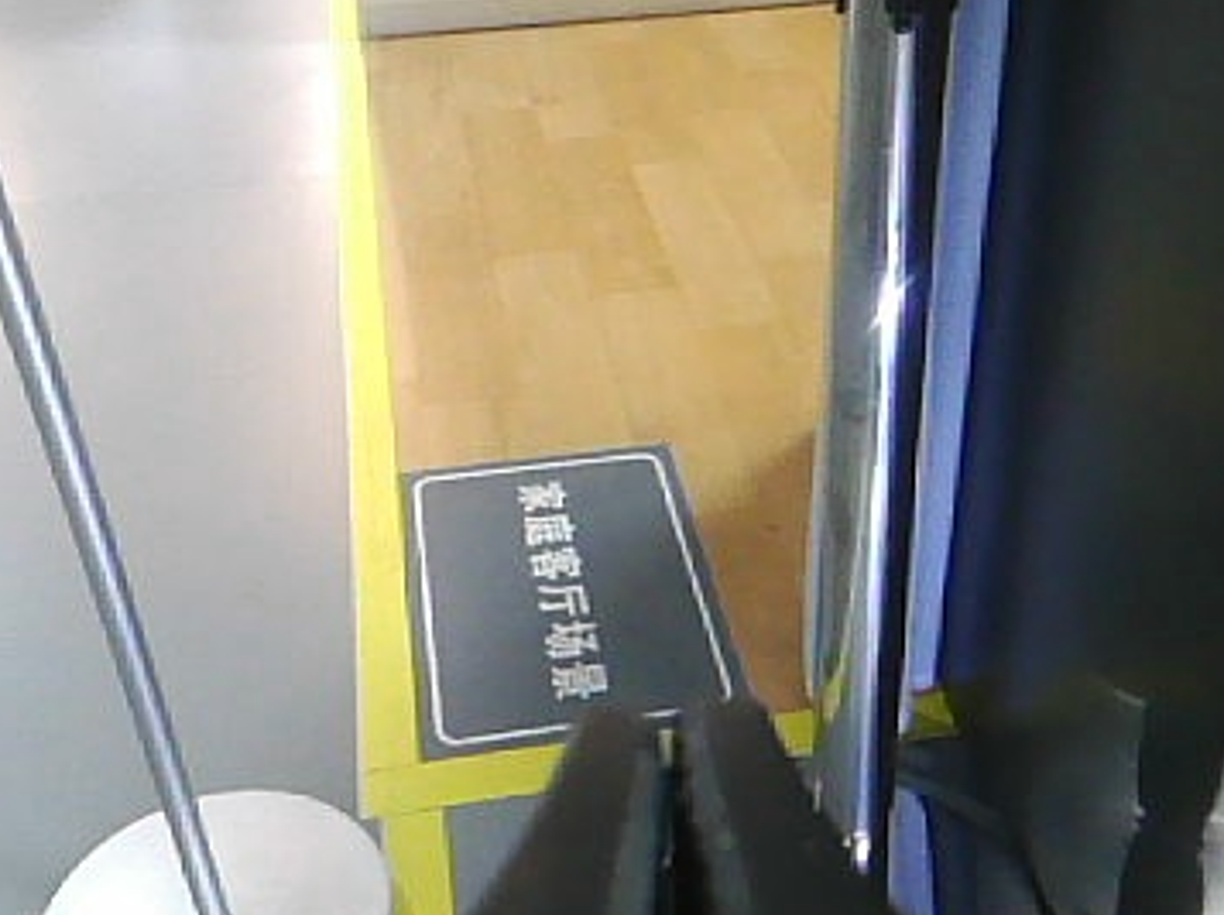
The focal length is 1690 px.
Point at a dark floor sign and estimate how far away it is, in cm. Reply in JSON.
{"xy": [560, 577], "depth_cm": 172.7}
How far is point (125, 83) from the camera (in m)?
2.852
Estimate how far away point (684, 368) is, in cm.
206.6
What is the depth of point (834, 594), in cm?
114.5
